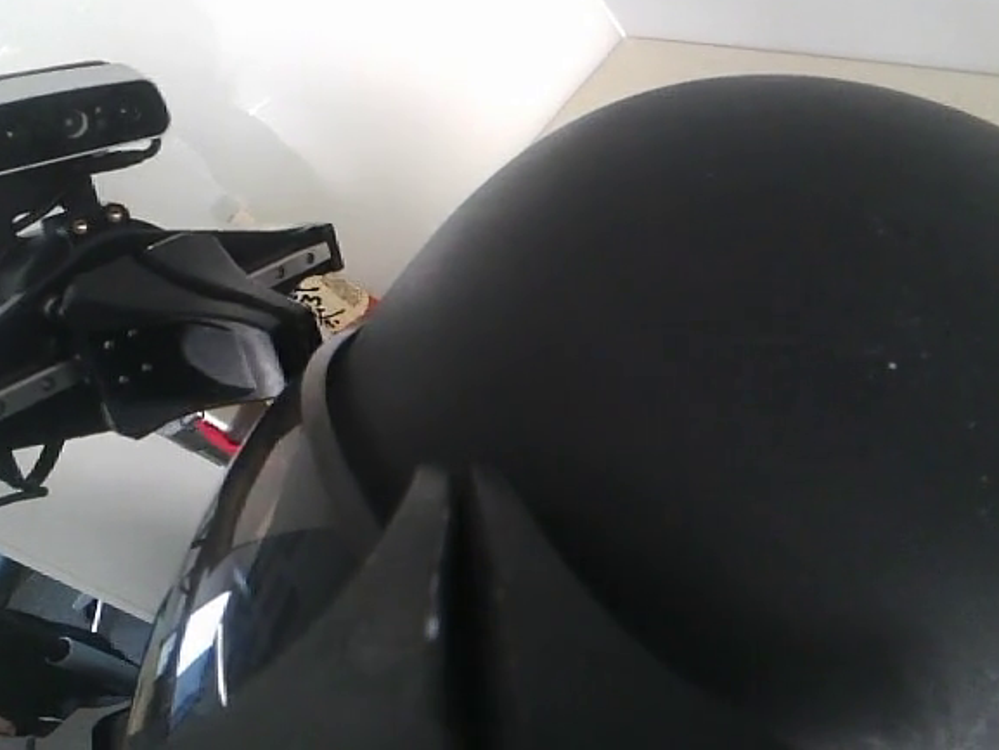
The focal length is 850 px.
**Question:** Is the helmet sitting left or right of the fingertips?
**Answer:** right

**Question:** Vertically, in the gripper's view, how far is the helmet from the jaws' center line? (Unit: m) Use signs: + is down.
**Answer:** -0.011

